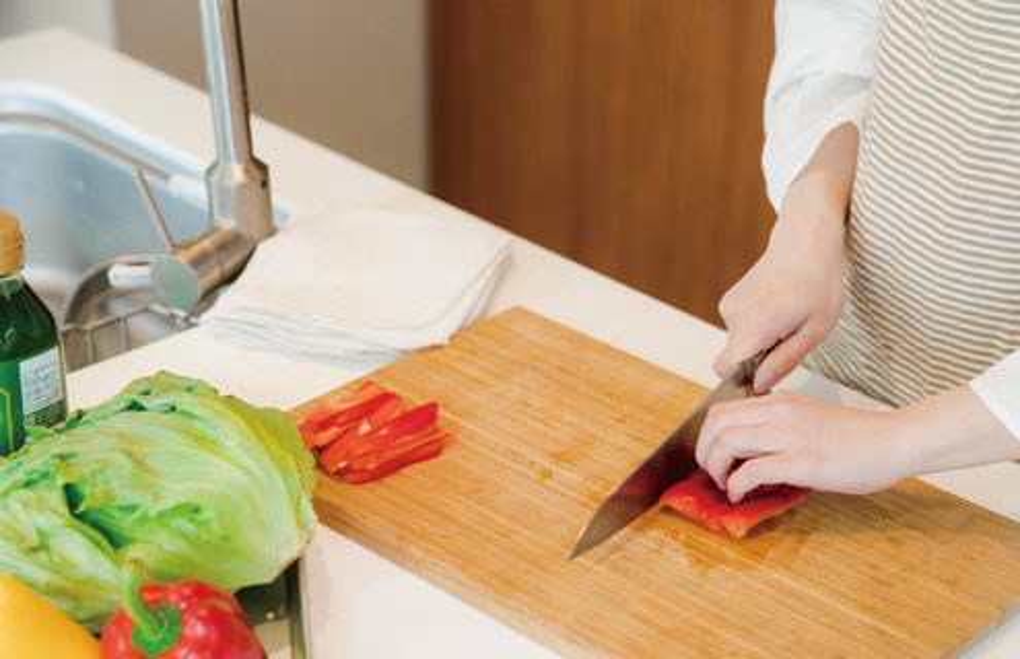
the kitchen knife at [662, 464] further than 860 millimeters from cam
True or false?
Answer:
True
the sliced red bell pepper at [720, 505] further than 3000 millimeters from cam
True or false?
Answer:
False
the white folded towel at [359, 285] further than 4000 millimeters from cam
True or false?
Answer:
False
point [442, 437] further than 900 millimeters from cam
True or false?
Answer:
True
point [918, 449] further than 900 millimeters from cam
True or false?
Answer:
True
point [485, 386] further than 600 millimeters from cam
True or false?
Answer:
True
